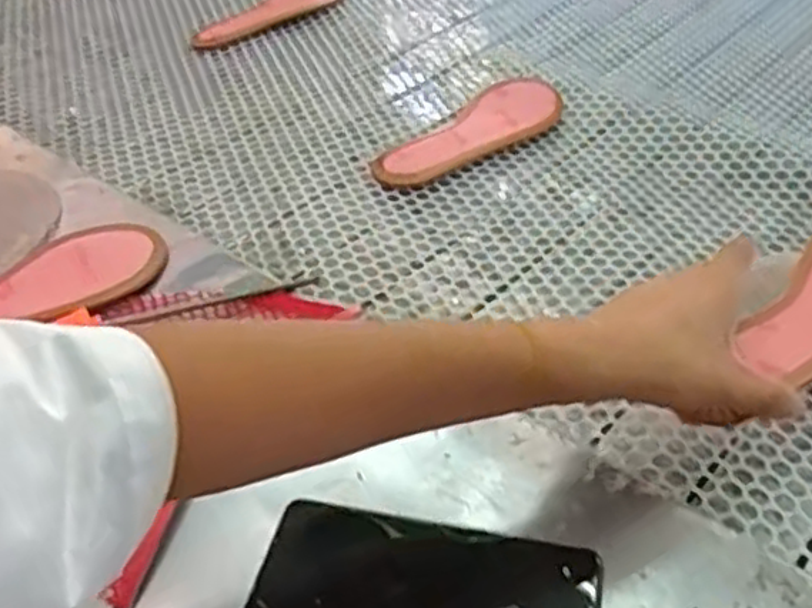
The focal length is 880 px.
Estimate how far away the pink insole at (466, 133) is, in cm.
79.5
